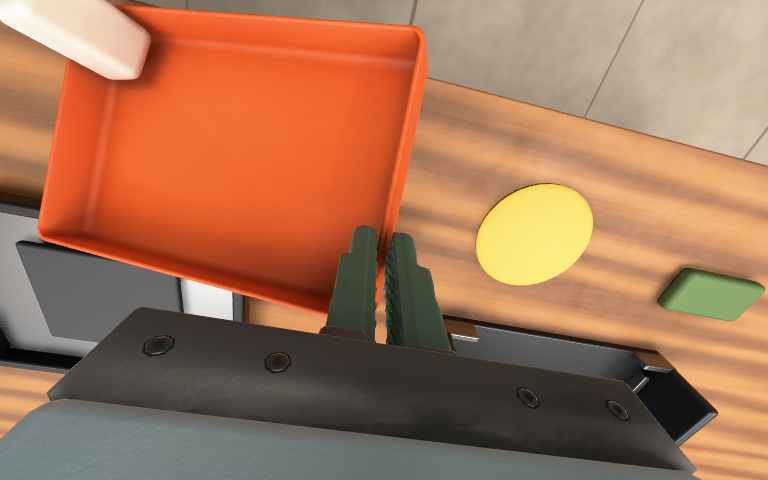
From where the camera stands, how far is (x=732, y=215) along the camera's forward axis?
28.4 centimetres

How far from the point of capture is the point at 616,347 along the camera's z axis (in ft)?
1.161

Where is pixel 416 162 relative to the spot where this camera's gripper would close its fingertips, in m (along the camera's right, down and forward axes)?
(0.029, -0.070, 0.104)

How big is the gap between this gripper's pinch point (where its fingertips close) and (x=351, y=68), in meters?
0.110

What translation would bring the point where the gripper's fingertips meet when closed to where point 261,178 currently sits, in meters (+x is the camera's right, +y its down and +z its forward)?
(-0.075, -0.042, 0.036)

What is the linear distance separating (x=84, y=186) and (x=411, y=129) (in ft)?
0.745

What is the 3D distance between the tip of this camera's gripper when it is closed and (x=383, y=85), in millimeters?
96

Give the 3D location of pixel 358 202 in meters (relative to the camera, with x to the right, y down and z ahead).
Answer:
(-0.015, -0.022, 0.177)

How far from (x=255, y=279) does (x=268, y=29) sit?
14.5cm

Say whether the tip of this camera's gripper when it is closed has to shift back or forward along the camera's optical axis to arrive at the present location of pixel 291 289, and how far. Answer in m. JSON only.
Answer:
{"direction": "forward", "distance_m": 0.028}

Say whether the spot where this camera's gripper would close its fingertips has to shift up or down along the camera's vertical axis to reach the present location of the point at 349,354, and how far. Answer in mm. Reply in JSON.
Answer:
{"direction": "down", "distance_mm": 20}

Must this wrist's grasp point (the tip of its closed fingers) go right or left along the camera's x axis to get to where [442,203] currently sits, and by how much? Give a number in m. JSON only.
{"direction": "right", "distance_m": 0.055}

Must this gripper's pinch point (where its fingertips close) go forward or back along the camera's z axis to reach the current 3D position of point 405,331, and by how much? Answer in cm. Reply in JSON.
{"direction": "back", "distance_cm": 6.3}

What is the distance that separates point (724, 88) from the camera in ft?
3.012

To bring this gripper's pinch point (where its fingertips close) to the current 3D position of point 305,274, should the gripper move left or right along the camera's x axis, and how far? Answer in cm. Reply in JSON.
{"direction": "left", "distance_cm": 4.6}

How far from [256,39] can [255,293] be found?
0.498 feet

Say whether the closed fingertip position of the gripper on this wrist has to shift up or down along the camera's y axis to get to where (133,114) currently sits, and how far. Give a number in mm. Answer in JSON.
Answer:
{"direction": "up", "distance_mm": 90}

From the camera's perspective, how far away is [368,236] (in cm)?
13.6

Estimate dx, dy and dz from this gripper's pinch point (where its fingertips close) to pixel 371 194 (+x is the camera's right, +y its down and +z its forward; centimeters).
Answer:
(-0.6, -3.0, 2.3)

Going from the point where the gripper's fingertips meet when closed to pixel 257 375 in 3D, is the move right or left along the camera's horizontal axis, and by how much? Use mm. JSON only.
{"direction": "left", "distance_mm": 20}
